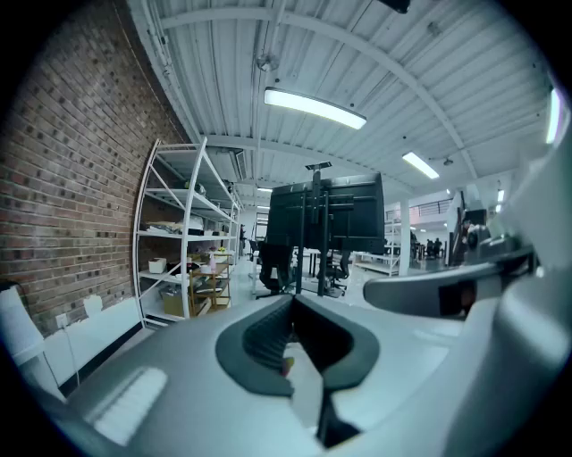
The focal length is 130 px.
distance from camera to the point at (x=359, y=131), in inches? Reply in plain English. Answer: The point at (x=359, y=131) sits 70.8 inches from the camera.
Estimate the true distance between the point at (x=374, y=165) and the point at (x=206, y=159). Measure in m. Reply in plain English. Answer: The point at (x=374, y=165) and the point at (x=206, y=159) are 3.325 meters apart.
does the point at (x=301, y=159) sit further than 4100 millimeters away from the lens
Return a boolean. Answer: False
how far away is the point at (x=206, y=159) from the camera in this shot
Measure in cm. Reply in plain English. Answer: From the lens, the point at (x=206, y=159) is about 119.6 centimeters away.
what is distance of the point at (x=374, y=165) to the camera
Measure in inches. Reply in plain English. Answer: The point at (x=374, y=165) appears at a camera distance of 105.7 inches.
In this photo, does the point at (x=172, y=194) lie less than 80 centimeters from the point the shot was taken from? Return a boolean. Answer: False
